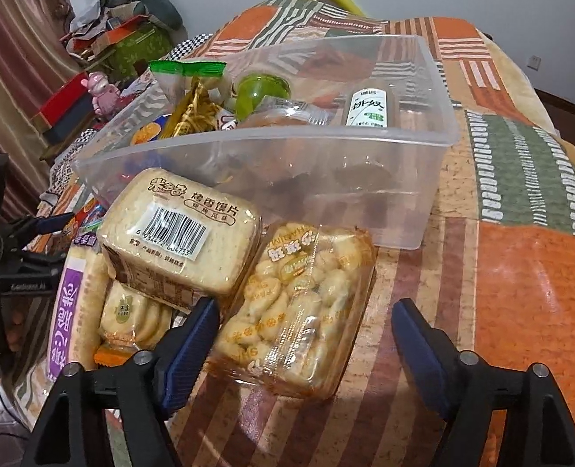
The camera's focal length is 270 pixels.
How far back from the lens is pixel (482, 235)? Answer: The camera is separated from pixel (482, 235) by 12.2 cm.
How far back from the lens is pixel (185, 173)? Answer: The camera is separated from pixel (185, 173) by 13.1 cm.
How far back from the lens is pixel (115, 347)? Answer: The camera is separated from pixel (115, 347) by 11.7 cm.
How far back from the lens is pixel (372, 123)? Answer: The camera is separated from pixel (372, 123) by 14.2 cm.
How far back from the lens is pixel (219, 392)? Answer: The camera is separated from pixel (219, 392) by 10.8 cm.
How far back from the lens is pixel (100, 263)? Answer: The camera is separated from pixel (100, 263) by 12.9 cm.
